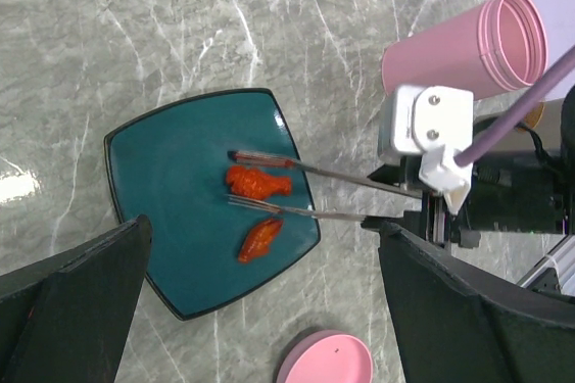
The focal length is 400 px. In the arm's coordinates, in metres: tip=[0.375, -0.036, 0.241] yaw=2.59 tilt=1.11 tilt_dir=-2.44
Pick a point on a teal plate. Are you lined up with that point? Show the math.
Teal plate: pixel (169, 161)
Where the gripper would land, going straight down: (131, 233)
Gap right in the image ~ 0.023 m
Gap up in the image ~ 0.061 m
Image right, in the arm's axes = (cos(yaw), sin(yaw)) = (cos(2.59), sin(2.59)) = (-0.852, 0.524)
Image up, in the arm's axes = (-sin(yaw), cos(yaw)) = (-0.524, -0.852)
Move = gap right * image right + gap up * image up = 0.023 * (-0.852, 0.524) + 0.061 * (-0.524, -0.852) = (-0.052, -0.040) m
Goal = tip + move = (0.375, -0.036) + (-0.052, -0.040) = (0.323, -0.076) m
Distance to move = sqrt((-0.052)**2 + (-0.040)**2) = 0.066 m
Lined up (within 0.02 m)? 0.066 >= 0.02, so no
